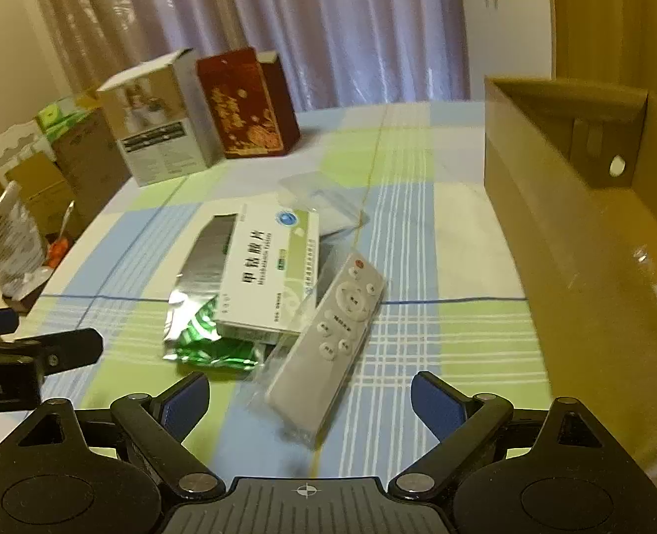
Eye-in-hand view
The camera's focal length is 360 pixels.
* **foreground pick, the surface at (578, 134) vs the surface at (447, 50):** the surface at (578, 134)
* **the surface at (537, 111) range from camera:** 30.7 cm
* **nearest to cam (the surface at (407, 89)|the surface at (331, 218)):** the surface at (331, 218)
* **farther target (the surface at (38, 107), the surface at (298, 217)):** the surface at (38, 107)
